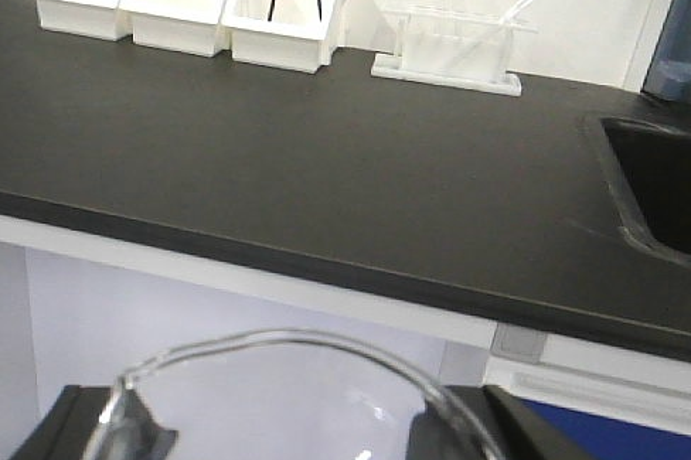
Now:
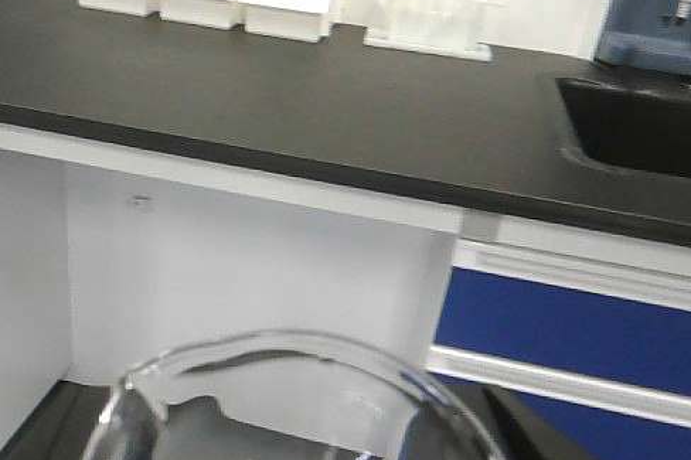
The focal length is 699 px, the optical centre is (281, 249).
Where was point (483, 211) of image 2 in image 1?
[521, 326]
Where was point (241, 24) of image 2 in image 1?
[227, 50]
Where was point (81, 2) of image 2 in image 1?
[43, 23]
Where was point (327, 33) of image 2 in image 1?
[328, 61]
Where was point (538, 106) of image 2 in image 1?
[584, 161]
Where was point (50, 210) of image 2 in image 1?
[4, 266]
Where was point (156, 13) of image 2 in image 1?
[128, 36]
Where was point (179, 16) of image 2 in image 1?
[154, 41]
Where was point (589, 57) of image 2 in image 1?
[638, 89]
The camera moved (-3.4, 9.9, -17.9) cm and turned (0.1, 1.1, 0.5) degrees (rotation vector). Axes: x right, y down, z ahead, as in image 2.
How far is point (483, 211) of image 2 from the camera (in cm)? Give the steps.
In image 1: (521, 326)
Lens distortion: small
With the camera's turn undone = (521, 326) rotated by (-0.1, -1.1, -0.5) degrees = (507, 325)
Disparity in y = 325 - 211 = 114 px
Pixels from centre = 325 - 249 = 76 px
Depth = (focal length * move down - pixels from centre * move ahead) / disparity = (699 * 9.9 - 76 * (-17.9)) / 114 = (6920.1 - (-1360.4)) / 114 = 8280.5 / 114 = 72.6 cm
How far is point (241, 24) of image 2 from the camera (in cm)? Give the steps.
In image 1: (227, 50)
Lens distortion: small
With the camera's turn undone = (227, 50) rotated by (-0.1, -1.1, -0.5) degrees = (212, 52)
Disparity in x = 212 - 241 = -29 px
Pixels from centre = 212 - 281 = -69 px
Depth = (focal length * move right - pixels from centre * move ahead) / disparity = (699 * (-3.4) - (-69) * (-17.9)) / (-29) = (-2376.6 - 1235.1) / (-29) = -3611.7 / (-29) = 124.5 cm
